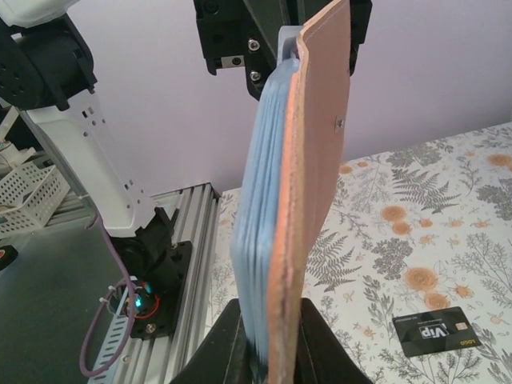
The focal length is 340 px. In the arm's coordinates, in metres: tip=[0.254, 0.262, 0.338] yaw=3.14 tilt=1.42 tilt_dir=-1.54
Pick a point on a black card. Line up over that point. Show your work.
Black card: at (437, 331)
Where the gripper would land: (274, 317)
Offset right in the image ≈ 0.125 m
Offset up in the image ≈ 0.191 m, after correcting for the viewing angle (in raw pixels, the point is below the landing spot)
Image right, in the arm's axes = (cos(yaw), sin(yaw)) = (cos(3.14), sin(3.14)) = (-1.000, 0.002)
Image up, in the arm's axes = (-sin(yaw), cos(yaw)) = (-0.002, -1.000)
Move = offset right × image right + offset up × image up = 0.125 × (-1.000, 0.002) + 0.191 × (-0.002, -1.000) = (-0.125, -0.191) m
New position = tip + move = (0.254, 0.262) + (-0.125, -0.191) = (0.129, 0.071) m
Distance to move = √((-0.125)² + (-0.191)²) = 0.228 m
Lined up before the move (within 0.02 m)? 0.228 ≥ 0.02, so no
